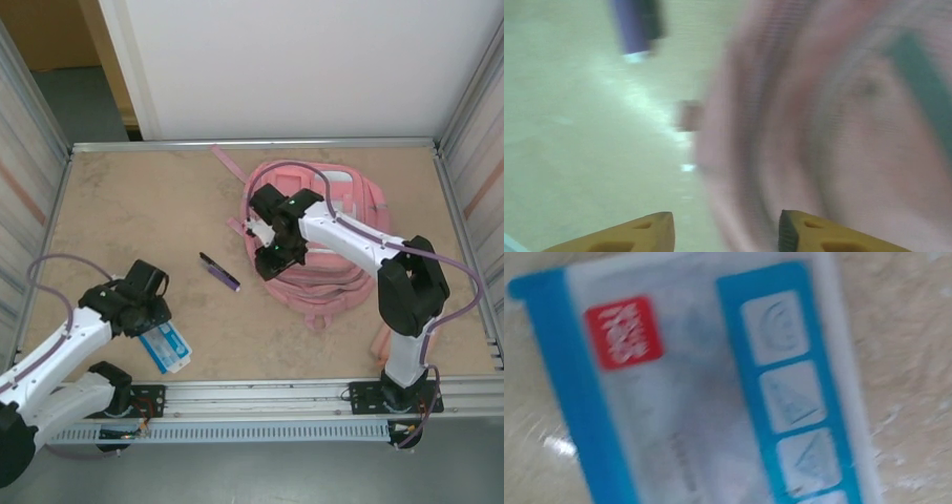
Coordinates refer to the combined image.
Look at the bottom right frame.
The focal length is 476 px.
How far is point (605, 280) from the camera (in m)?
0.130
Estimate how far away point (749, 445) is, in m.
0.142
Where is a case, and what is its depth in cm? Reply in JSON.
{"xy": [710, 435], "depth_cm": 14.0}
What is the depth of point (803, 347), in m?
0.139
